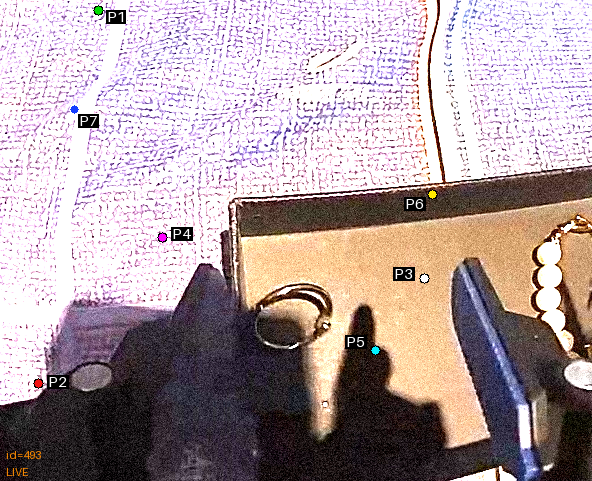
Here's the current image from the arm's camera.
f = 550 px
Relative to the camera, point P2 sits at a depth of 0.181 m.
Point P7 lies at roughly 0.208 m from the camera.
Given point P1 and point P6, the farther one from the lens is point P1.
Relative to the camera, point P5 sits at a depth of 0.199 m.
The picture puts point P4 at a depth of 0.200 m.
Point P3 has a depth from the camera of 0.206 m.
